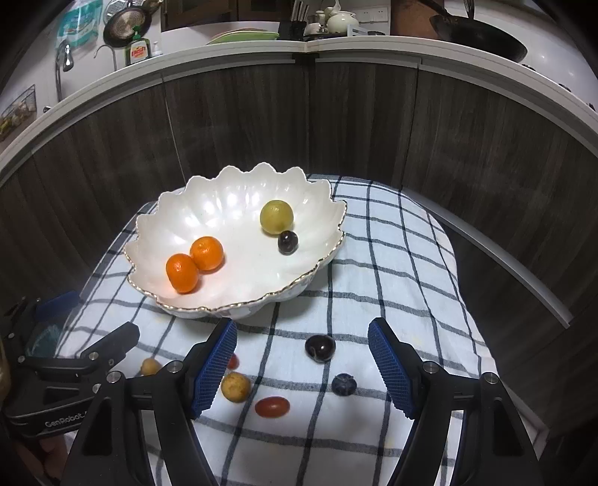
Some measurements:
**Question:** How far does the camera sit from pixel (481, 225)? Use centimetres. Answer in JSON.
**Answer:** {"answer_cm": 39.3}

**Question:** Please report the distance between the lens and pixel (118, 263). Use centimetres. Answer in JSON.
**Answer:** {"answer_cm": 29.1}

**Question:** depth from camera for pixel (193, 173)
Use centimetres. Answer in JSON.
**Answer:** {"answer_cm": 56.1}

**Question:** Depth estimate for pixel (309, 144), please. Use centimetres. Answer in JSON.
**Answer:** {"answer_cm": 74.0}

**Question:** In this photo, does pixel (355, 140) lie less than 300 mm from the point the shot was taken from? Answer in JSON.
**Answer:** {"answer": false}

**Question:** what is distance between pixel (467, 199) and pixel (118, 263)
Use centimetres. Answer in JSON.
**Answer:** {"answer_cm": 68.5}

